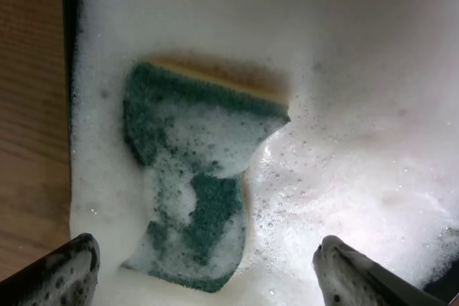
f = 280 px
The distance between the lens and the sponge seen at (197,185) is 15.8 centimetres.
